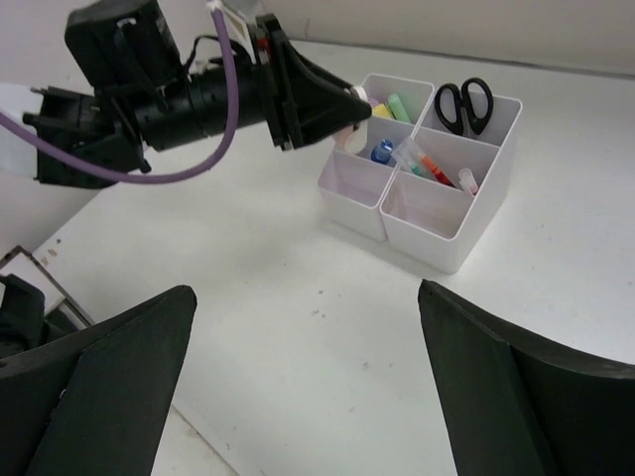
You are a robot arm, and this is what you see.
Order pixel <102, 243> and pixel <508, 187> by distance to the camera: which is closest?

Between pixel <508, 187> and pixel <102, 243>, the nearer to the camera turns out to be pixel <508, 187>.

Length of the straight line joining pixel <260, 430> and pixel <391, 232>?

The segment joining pixel <260, 430> and pixel <391, 232> has a length of 10.2 inches.

Does pixel <260, 430> or pixel <356, 215> sit farther from the camera?

Depth comparison of pixel <260, 430> and pixel <356, 215>: the farther is pixel <356, 215>.

depth from camera for pixel <601, 135>

In camera coordinates, pixel <601, 135> has a depth of 19.7 inches.

distance from pixel <601, 135> to pixel <356, 215>?

The actual distance between pixel <601, 135> and pixel <356, 215> is close to 13.3 inches.

From the camera, how far is pixel <387, 158>?

Looking through the camera, pixel <387, 158> is about 17.7 inches away.

